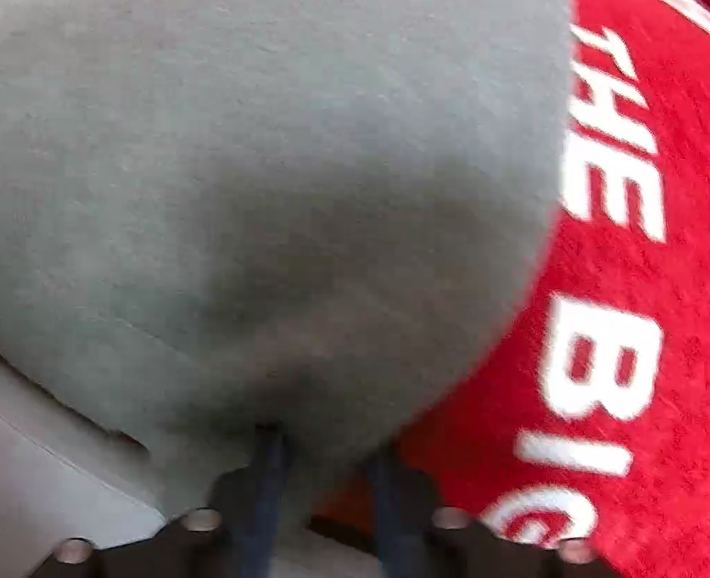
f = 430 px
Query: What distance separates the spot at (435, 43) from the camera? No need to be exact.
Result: About 5 in
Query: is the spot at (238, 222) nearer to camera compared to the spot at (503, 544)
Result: No
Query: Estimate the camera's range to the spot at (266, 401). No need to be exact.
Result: About 4 in
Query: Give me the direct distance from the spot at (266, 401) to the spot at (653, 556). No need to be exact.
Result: About 6 in
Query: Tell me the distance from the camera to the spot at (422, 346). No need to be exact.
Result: About 4 in
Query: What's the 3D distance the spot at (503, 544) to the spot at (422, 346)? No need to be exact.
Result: About 2 in
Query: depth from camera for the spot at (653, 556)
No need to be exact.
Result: About 4 in
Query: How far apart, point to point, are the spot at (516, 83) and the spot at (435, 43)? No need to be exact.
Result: About 1 in
